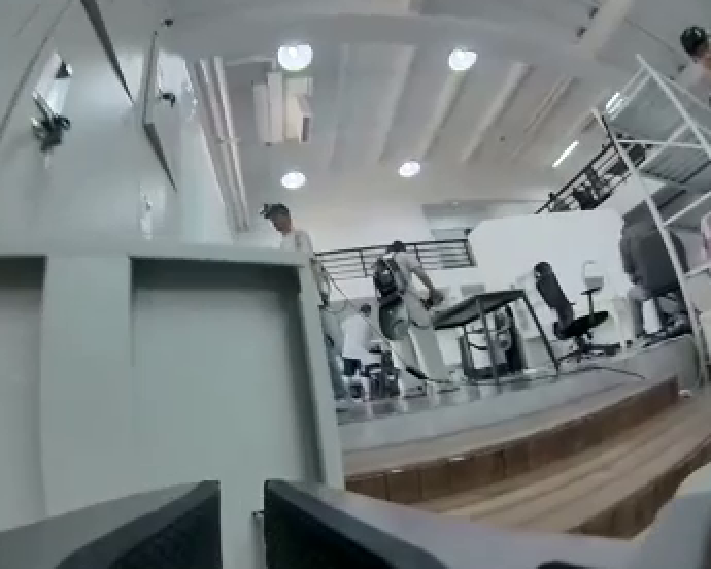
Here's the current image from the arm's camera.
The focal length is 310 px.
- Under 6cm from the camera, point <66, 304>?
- no
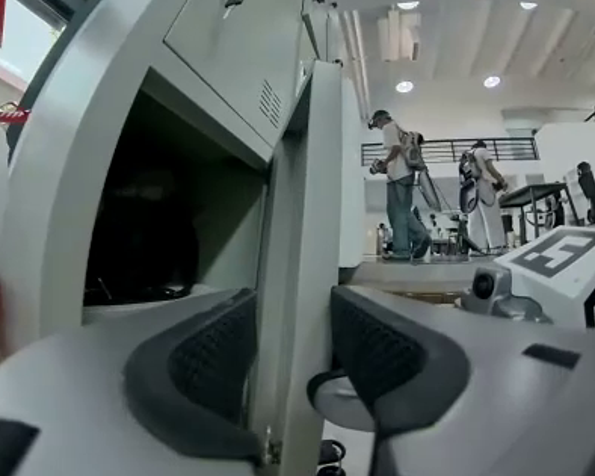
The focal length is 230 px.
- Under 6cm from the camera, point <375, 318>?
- no
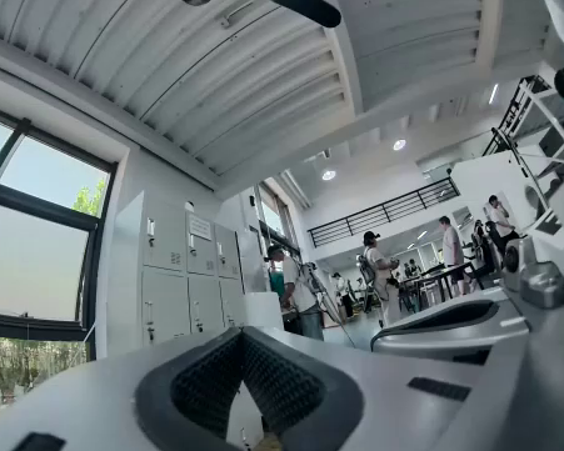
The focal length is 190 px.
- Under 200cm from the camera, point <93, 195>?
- yes
